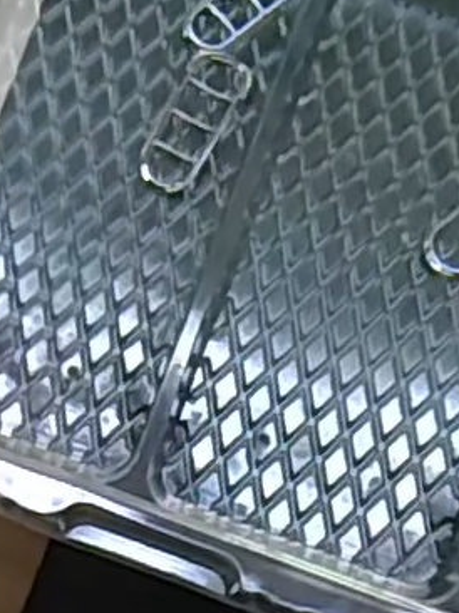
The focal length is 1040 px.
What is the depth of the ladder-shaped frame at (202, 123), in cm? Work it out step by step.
Opposite edges: (233, 56), (154, 190)
Physical size ≈ 5.3 cm
Size in the image = √((233 - 154)² + (190 - 56)²) = 156 px
Depth = focal length × physical size / size in the image = 1040 × 5.3 / 156 = 35.3 cm
